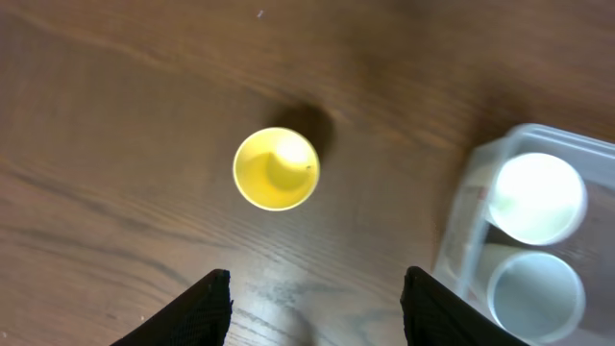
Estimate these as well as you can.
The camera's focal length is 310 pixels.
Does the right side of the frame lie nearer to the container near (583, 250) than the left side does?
yes

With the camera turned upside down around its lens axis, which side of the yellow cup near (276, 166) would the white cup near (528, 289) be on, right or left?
left

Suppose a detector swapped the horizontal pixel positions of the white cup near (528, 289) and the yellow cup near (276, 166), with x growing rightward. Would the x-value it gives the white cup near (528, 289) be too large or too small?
too small

